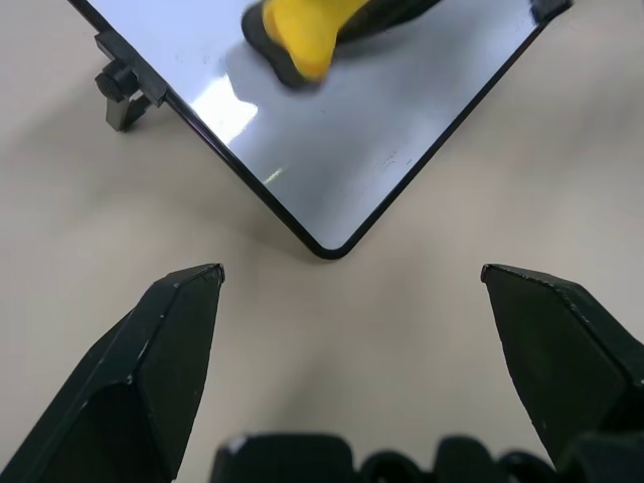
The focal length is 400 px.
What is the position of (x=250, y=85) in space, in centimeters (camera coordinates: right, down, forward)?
(-3.0, -6.6, 16.4)

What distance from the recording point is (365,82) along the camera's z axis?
18.0cm

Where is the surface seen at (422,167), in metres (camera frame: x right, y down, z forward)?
(0.047, -0.036, 0.188)

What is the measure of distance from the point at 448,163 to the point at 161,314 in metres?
0.170

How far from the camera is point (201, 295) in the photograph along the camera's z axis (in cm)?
8.5

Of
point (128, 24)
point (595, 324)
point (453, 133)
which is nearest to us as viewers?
point (595, 324)

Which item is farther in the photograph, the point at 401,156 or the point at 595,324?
the point at 401,156

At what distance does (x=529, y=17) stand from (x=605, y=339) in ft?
0.737

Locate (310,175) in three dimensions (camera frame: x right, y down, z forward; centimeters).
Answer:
(-0.5, -2.9, 16.8)

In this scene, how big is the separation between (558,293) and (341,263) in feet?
0.351

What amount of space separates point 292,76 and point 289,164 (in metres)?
0.037

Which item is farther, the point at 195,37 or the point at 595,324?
the point at 195,37

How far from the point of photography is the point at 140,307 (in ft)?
0.229

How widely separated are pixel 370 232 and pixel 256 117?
71 mm

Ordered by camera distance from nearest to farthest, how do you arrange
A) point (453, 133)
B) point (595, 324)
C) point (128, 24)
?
point (595, 324), point (128, 24), point (453, 133)

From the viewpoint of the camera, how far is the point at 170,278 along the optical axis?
0.082 meters

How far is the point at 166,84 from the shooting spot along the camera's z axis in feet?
0.506

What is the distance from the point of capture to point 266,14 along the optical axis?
0.506ft

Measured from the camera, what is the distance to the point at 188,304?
7.6 cm

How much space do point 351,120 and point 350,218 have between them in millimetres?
44

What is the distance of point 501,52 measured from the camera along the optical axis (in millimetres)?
212

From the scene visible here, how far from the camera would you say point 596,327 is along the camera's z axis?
6.6 cm

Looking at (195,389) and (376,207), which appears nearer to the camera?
(195,389)
